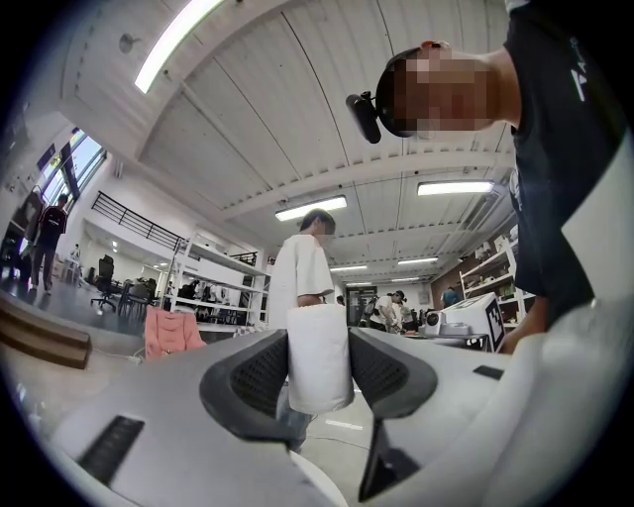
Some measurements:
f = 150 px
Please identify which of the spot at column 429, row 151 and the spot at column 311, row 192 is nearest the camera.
The spot at column 429, row 151 is nearer.
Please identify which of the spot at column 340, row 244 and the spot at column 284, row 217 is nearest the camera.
The spot at column 284, row 217 is nearer.
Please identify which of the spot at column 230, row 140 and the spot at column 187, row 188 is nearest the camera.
The spot at column 230, row 140 is nearer.
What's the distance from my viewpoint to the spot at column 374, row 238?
I'd estimate 3.63 meters.
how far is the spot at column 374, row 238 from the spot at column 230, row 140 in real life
My estimate is 3.50 meters.
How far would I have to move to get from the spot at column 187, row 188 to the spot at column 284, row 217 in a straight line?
It comes to 1.96 meters.
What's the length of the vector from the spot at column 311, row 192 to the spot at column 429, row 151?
Roughly 1.87 meters.
